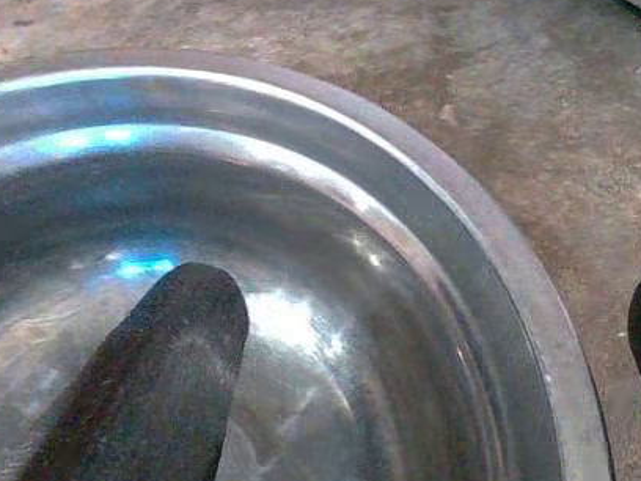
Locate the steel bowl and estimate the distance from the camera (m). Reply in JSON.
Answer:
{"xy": [117, 258], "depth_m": 0.162}

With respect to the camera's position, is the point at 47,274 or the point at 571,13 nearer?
the point at 47,274

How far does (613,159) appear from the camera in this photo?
17.8 centimetres

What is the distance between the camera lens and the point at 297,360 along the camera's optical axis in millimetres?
145

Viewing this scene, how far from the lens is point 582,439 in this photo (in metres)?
0.092

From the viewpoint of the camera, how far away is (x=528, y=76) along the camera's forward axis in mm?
206

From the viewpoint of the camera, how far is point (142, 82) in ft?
0.480

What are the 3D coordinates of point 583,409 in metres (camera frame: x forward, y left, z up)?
(0.095, -0.040, -0.026)

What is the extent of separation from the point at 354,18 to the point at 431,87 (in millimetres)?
51

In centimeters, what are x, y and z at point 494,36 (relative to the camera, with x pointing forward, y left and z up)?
(22.2, -6.2, 7.2)

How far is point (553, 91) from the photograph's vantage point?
7.84 inches

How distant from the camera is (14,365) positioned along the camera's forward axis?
15.5 cm

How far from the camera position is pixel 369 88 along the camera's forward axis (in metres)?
0.213

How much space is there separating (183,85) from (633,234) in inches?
4.64

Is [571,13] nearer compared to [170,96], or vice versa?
[170,96]

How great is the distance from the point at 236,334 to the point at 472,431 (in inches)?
1.91

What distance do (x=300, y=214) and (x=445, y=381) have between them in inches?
1.92

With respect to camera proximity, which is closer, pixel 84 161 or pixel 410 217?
pixel 410 217
